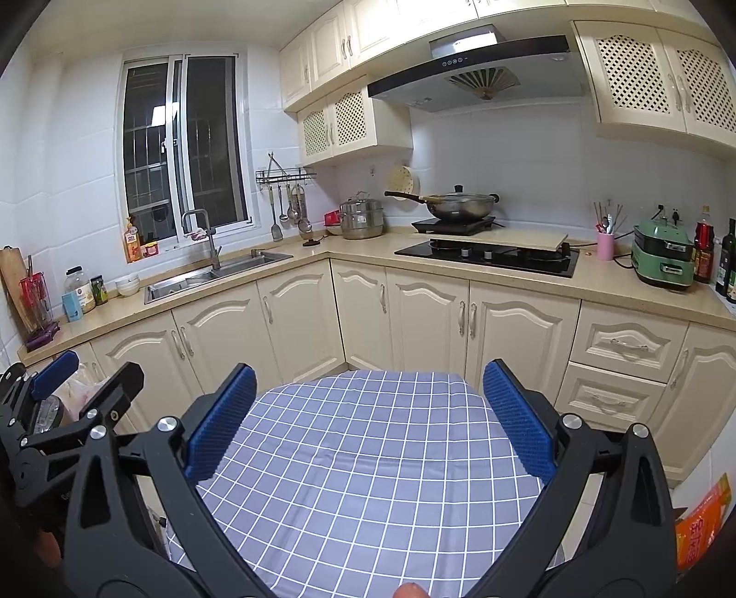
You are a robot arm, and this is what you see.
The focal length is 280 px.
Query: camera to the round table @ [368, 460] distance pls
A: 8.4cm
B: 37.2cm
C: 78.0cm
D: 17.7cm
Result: B
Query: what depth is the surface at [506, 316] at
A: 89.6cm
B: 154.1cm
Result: A
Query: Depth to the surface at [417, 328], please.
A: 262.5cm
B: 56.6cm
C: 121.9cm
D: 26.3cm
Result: C
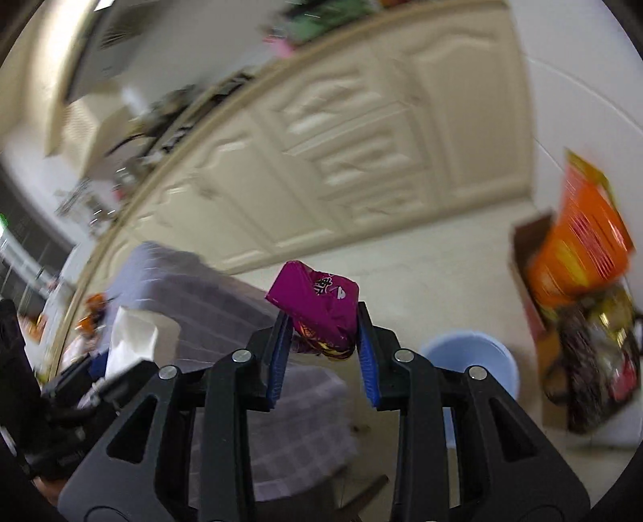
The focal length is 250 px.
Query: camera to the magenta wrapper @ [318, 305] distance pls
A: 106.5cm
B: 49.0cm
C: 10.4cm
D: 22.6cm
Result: C
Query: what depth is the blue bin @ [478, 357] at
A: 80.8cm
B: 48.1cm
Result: B
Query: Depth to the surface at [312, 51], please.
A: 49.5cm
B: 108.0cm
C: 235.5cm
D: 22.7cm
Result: A
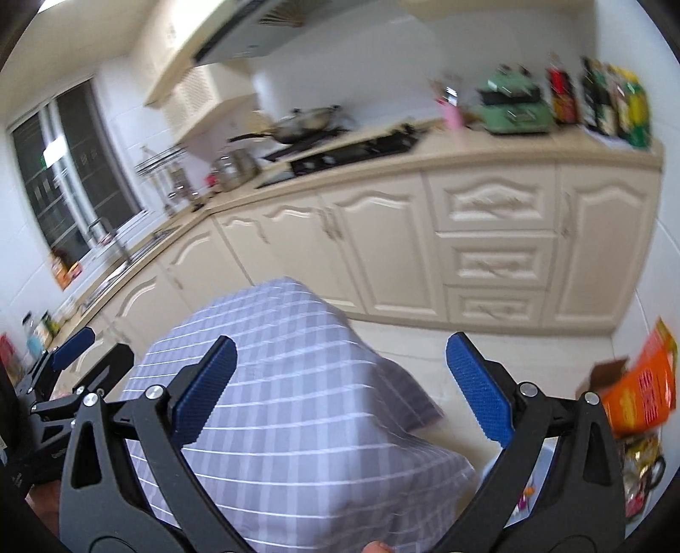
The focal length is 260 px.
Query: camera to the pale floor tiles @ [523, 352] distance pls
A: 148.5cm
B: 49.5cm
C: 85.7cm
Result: C
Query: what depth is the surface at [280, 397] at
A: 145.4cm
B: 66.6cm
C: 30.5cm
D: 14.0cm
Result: C
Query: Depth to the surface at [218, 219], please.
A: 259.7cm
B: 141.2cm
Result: B
